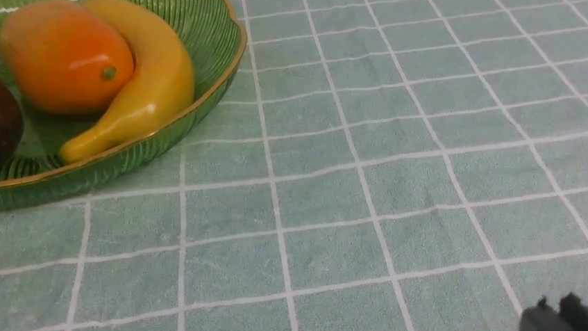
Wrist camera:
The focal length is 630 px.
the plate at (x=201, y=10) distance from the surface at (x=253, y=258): 207 mm.
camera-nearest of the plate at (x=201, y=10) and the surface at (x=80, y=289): The surface at (x=80, y=289).
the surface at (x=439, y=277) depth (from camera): 275 mm.
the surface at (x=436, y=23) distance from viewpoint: 456 mm.
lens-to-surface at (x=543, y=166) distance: 326 mm.
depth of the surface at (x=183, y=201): 329 mm.
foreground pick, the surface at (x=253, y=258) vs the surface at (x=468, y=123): The surface at (x=253, y=258).
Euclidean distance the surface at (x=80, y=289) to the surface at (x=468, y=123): 226 mm.
